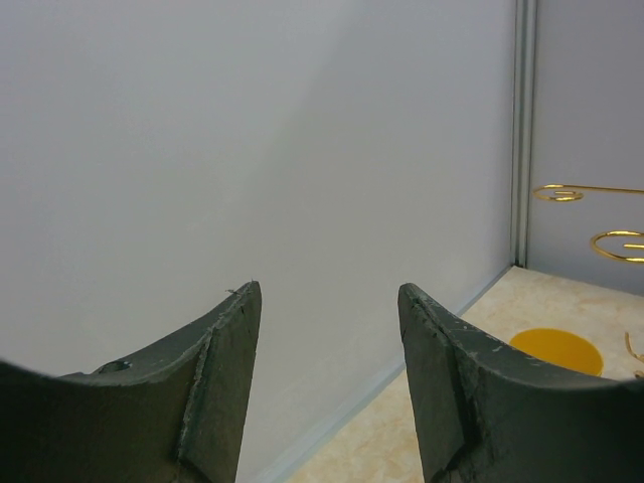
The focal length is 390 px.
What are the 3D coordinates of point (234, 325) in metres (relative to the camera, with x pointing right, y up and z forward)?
(-0.026, -0.024, 0.111)

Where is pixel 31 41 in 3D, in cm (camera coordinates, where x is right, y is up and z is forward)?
(-20.7, 14.0, 27.2)

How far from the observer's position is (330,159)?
1.574 ft

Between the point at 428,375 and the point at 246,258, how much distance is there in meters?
0.344

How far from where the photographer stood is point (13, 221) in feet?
0.938

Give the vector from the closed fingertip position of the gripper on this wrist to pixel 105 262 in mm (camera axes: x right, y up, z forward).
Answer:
(-191, 2, 184)

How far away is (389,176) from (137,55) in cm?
35.0

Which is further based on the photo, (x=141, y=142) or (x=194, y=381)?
(x=141, y=142)

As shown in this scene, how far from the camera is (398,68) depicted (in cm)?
52.9

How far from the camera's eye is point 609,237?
75.4 cm

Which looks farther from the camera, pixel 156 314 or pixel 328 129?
pixel 328 129

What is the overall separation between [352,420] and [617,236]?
0.611 metres

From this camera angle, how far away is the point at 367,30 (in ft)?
1.567

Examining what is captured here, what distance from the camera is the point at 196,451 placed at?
81 mm

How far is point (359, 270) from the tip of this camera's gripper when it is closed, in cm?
40.9

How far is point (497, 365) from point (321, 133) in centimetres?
41.9

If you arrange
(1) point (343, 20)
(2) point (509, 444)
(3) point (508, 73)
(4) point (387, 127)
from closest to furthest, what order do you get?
(2) point (509, 444), (1) point (343, 20), (4) point (387, 127), (3) point (508, 73)

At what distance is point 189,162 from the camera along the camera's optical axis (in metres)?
0.365

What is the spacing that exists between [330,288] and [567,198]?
0.560 meters

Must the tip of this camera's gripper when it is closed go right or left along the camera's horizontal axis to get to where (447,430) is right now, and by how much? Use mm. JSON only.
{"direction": "right", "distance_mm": 26}

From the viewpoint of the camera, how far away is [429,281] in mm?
682

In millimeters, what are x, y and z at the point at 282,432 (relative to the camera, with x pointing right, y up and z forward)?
(-59, -249, 512)

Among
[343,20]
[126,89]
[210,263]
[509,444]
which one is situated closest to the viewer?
[509,444]

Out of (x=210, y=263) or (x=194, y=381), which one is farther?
(x=210, y=263)

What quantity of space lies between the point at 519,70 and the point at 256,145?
58.9cm

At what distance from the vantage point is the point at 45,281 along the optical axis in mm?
306

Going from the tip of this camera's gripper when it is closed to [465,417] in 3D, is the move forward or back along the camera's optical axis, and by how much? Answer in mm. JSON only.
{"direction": "back", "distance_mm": 74}
